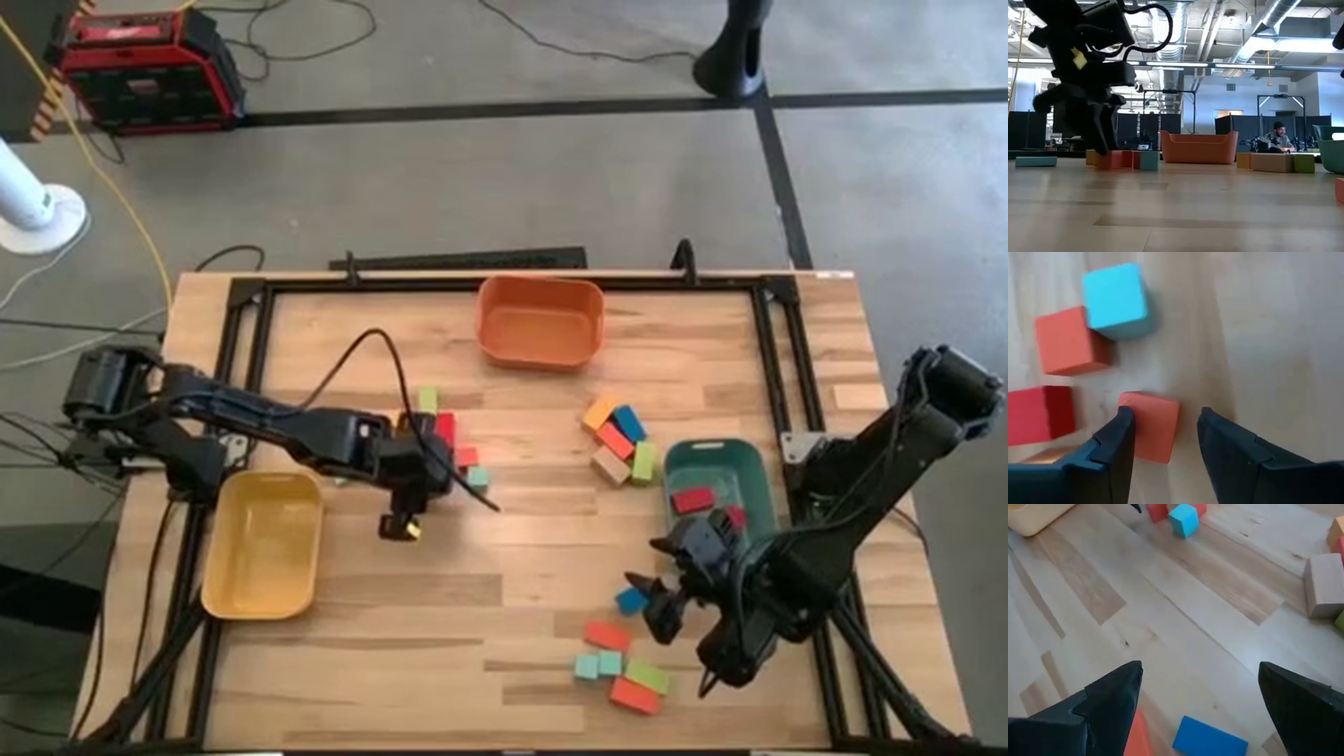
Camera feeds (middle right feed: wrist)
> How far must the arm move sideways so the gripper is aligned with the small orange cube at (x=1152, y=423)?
0.006 m left
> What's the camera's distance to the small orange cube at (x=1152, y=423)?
0.105 m
